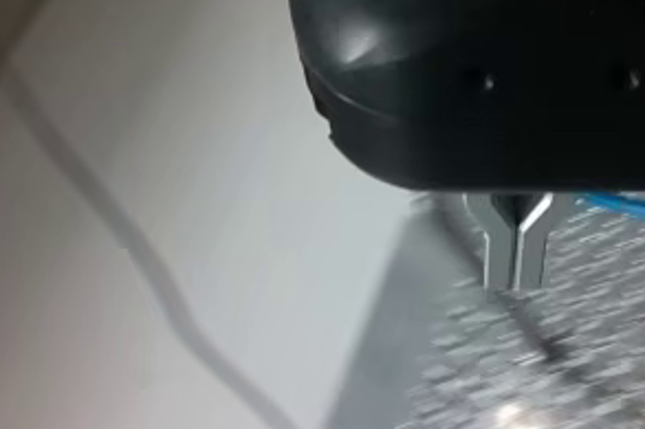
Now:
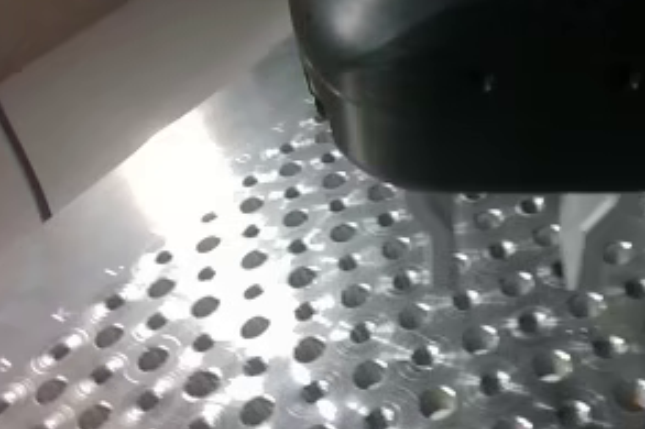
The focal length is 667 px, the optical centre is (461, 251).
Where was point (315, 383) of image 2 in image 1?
out of view
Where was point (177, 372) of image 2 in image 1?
out of view
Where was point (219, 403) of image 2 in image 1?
out of view
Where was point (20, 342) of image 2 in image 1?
out of view
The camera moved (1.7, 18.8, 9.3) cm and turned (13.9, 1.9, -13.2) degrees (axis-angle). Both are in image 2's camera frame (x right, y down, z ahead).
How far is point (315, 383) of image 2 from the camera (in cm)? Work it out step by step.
Same point in image 1: out of view, so can't triangulate
Depth by eye ≈ 16.9 cm
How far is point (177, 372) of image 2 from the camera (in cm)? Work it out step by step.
Same point in image 1: out of view, so can't triangulate
Depth by eye ≈ 18.0 cm
